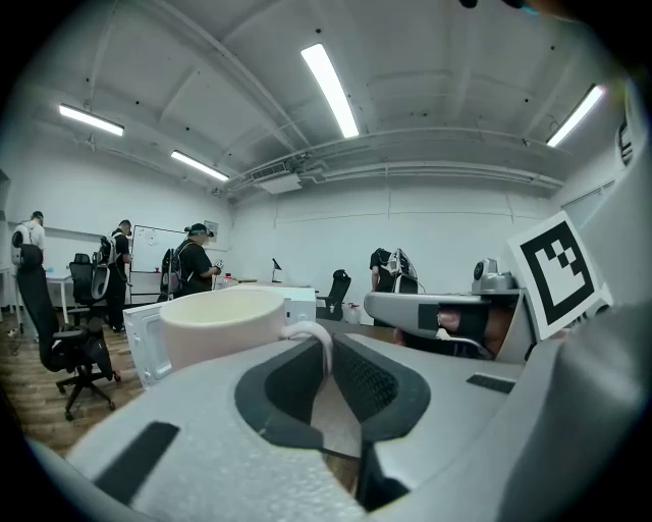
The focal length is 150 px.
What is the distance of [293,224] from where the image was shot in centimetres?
341.7

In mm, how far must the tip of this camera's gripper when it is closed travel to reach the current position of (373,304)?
51

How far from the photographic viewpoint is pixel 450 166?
6.005 feet

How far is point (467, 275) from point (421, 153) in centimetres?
228.2

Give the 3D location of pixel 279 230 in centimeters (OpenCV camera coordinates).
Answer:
(-112.2, -69.0, 355.7)

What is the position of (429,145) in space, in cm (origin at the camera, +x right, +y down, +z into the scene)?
(182.1, -203.1, 204.4)

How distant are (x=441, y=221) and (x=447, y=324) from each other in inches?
119.31

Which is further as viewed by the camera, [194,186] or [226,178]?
[194,186]

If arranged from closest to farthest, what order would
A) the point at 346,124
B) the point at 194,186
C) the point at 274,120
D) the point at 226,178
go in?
1. the point at 346,124
2. the point at 274,120
3. the point at 226,178
4. the point at 194,186

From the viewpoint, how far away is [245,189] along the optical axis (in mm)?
3903

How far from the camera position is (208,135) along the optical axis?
78.14 inches

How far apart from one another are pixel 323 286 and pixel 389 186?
2.378m

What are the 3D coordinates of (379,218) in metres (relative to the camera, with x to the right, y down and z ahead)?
(0.987, -0.766, 2.730)

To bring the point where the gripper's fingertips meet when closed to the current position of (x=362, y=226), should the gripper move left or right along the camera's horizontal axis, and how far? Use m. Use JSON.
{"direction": "right", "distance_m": 0.669}

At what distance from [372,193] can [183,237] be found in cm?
410.9

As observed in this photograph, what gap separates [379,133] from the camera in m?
1.693

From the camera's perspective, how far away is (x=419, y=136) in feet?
6.336

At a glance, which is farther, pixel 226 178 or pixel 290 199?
pixel 290 199

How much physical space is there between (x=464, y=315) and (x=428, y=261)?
2818 millimetres

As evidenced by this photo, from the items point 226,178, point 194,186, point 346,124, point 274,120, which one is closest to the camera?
point 346,124

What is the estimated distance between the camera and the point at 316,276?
311.8cm

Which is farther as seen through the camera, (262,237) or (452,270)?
(262,237)

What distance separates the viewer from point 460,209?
2.164 metres

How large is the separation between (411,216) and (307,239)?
6.908ft

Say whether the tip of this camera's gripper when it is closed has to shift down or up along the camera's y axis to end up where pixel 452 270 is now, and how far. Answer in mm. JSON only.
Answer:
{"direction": "down", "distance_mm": 136}

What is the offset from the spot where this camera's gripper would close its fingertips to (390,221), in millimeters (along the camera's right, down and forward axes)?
(1165, -749, 2538)

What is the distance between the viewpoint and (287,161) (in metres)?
2.609
